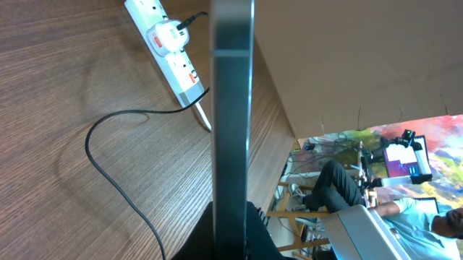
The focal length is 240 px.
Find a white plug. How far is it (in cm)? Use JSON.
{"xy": [168, 39], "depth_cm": 37.7}
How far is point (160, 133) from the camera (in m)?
0.40
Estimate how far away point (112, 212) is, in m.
0.32
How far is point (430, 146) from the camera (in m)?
2.11
